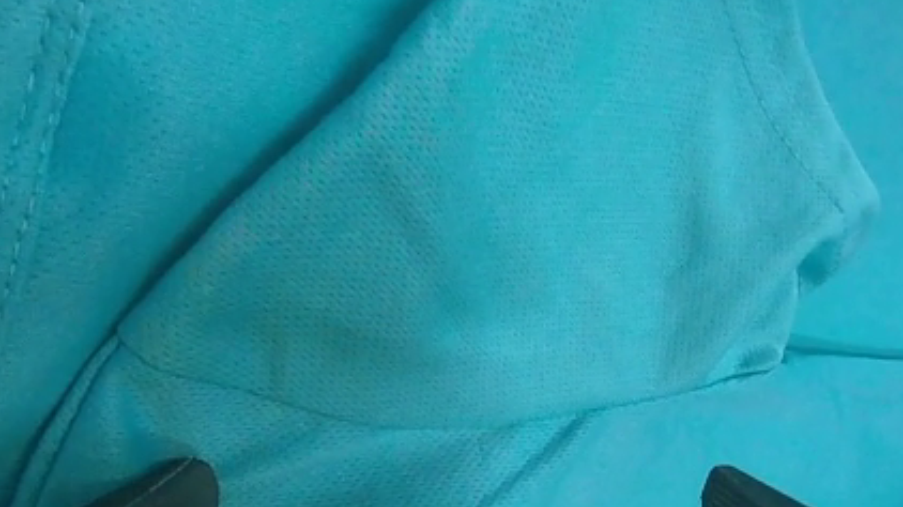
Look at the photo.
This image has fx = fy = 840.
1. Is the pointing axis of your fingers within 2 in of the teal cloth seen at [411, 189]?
yes
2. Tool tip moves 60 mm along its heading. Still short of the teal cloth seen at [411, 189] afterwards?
no
